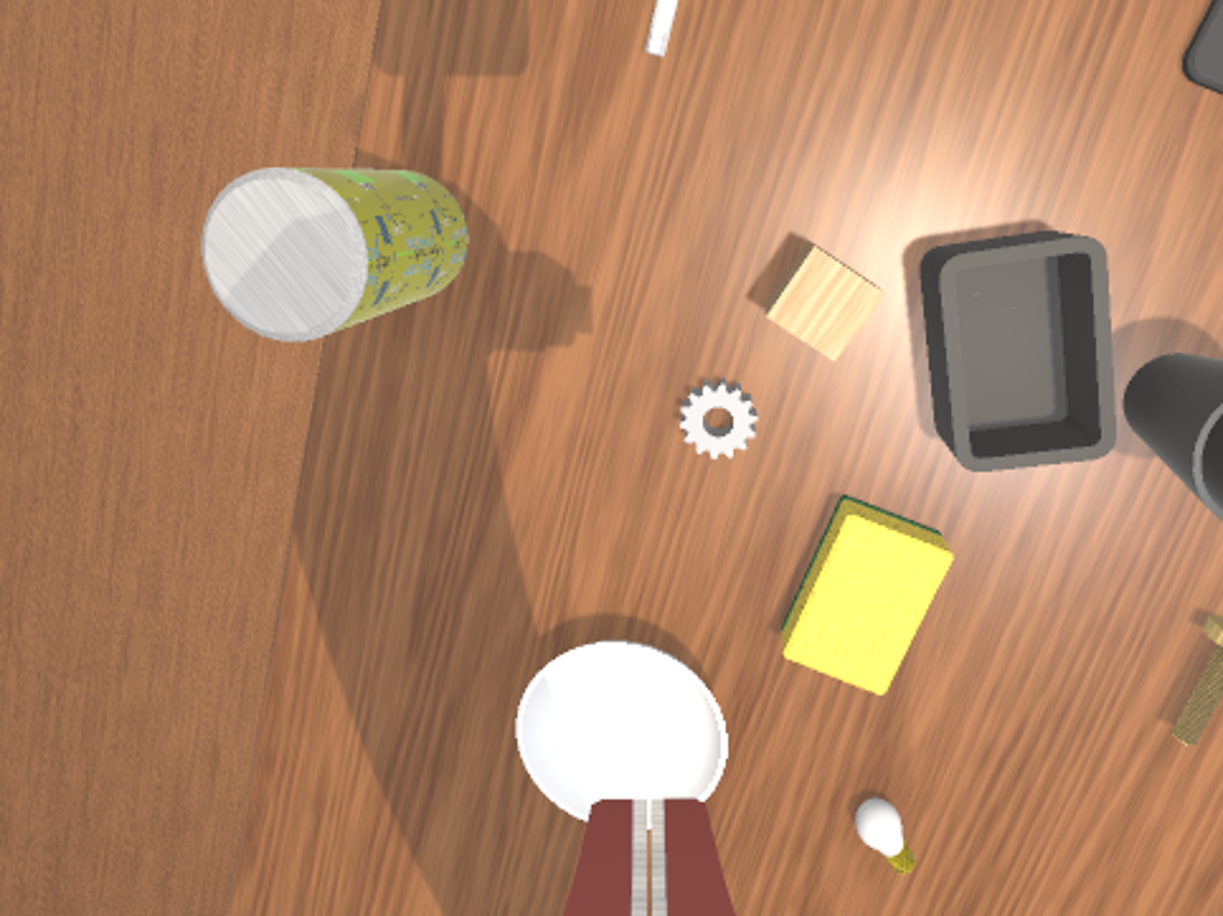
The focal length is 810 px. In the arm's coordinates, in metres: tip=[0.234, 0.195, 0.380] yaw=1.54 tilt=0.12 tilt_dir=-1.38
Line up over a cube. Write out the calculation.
Cube: pixel (823, 300)
Spot straight below the gripper: (713, 382)
Gap right in the picture ≈ 0.050 m
Gap up in the picture ≈ 0.050 m
Picture right, in the arm's axes = (cos(yaw), sin(yaw)) = (cos(1.54), sin(1.54)) = (0.031, 1.000)
Picture up, in the arm's axes = (-sin(yaw), cos(yaw)) = (-1.000, 0.031)
Move = gap right · picture right + gap up · picture up = 0.050 · (0.031, 1.000) + 0.050 · (-1.000, 0.031) = (-0.048, 0.052) m
Target = tip + move = (0.234, 0.195) + (-0.048, 0.052) = (0.186, 0.247) m
Length of the move = √((-0.048)² + 0.052²) = 0.071 m
Lined up before the move (within 0.02 m)? 0.071 ≥ 0.02, so no
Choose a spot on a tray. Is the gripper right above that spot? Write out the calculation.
Tray: pixel (1021, 348)
Spot straight below the gripper: (713, 382)
Gap right in the picture ≈ 0.151 m
Gap up in the picture ≈ 0.022 m
Picture right, in the arm's axes = (cos(yaw), sin(yaw)) = (cos(1.54), sin(1.54)) = (0.031, 1.000)
Picture up, in the arm's axes = (-sin(yaw), cos(yaw)) = (-1.000, 0.031)
Move = gap right · picture right + gap up · picture up = 0.151 · (0.031, 1.000) + 0.022 · (-1.000, 0.031) = (-0.017, 0.152) m
Target = tip + move = (0.234, 0.195) + (-0.017, 0.152) = (0.217, 0.347) m
Length of the move = √((-0.017)² + 0.152²) = 0.153 m
Lined up (within 0.02 m)? 0.153 ≥ 0.02, so no
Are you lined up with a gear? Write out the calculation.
Gear: pixel (711, 435)
Spot straight below the gripper: (713, 382)
Gap right in the picture ≈ 0.001 m
Gap up in the picture ≈ -0.024 m
Picture right, in the arm's axes = (cos(yaw), sin(yaw)) = (cos(1.54), sin(1.54)) = (0.031, 1.000)
Picture up, in the arm's axes = (-sin(yaw), cos(yaw)) = (-1.000, 0.031)
Move = gap right · picture right + gap up · picture up = 0.001 · (0.031, 1.000) + (-0.024) · (-1.000, 0.031) = (0.024, 0.000) m
Target = tip + move = (0.234, 0.195) + (0.024, 0.000) = (0.258, 0.195) m
Length of the move = √(0.024² + 0.000²) = 0.024 m
Lined up (within 0.02 m)? 0.024 ≥ 0.02, so no
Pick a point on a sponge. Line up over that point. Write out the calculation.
Sponge: pixel (863, 595)
Spot straight below the gripper: (713, 382)
Gap right in the picture ≈ 0.078 m
Gap up in the picture ≈ -0.101 m
Picture right, in the arm's axes = (cos(yaw), sin(yaw)) = (cos(1.54), sin(1.54)) = (0.031, 1.000)
Picture up, in the arm's axes = (-sin(yaw), cos(yaw)) = (-1.000, 0.031)
Move = gap right · picture right + gap up · picture up = 0.078 · (0.031, 1.000) + (-0.101) · (-1.000, 0.031) = (0.103, 0.075) m
Target = tip + move = (0.234, 0.195) + (0.103, 0.075) = (0.337, 0.270) m
Length of the move = √(0.103² + 0.075²) = 0.127 m
Lined up before the move (within 0.02 m)? 0.127 ≥ 0.02, so no
